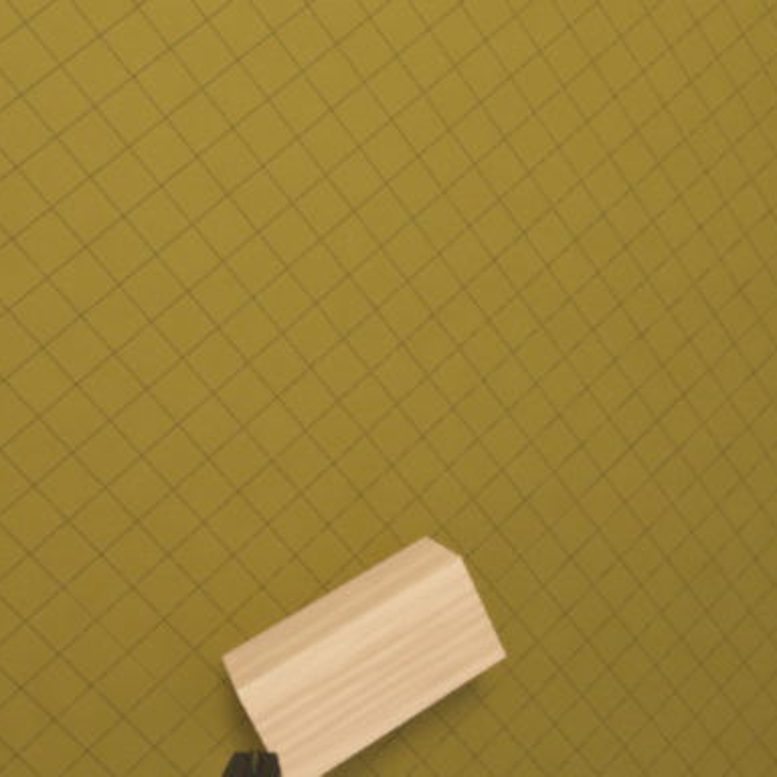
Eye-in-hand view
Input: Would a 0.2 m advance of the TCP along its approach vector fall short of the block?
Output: No.
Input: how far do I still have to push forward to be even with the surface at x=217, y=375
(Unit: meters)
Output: 0.110 m.
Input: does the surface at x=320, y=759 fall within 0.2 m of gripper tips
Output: Yes.
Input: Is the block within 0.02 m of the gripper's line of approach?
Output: No.
